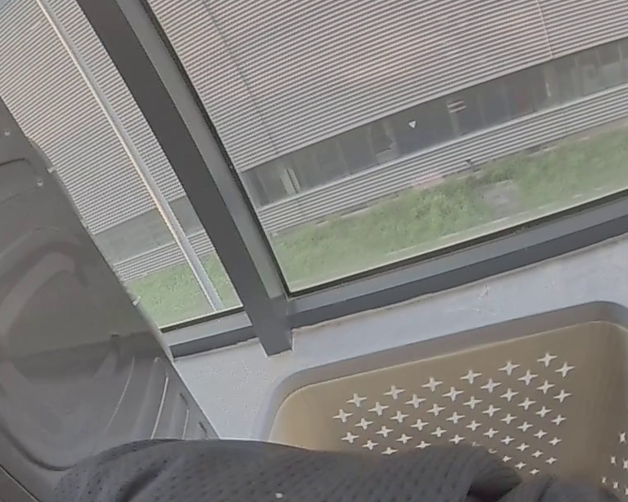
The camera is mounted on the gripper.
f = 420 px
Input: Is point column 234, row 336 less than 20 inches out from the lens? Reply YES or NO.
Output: NO
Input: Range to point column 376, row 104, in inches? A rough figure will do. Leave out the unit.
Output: 36
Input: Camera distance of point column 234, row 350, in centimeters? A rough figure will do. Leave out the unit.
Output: 108
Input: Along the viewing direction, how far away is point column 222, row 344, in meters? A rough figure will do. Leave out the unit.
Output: 1.10
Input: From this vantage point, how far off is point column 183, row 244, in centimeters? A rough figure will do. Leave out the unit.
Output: 104
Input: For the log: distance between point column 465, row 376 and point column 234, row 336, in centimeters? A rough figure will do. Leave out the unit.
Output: 74
